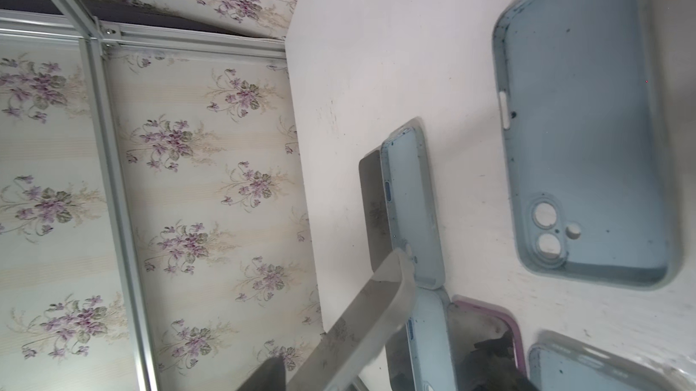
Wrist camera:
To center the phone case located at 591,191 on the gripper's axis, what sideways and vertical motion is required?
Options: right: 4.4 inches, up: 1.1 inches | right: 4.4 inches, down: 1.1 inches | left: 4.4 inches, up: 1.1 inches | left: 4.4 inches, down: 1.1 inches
right: 4.4 inches, up: 1.1 inches
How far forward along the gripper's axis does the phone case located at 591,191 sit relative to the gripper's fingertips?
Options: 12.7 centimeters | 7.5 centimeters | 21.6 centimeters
7.5 centimeters
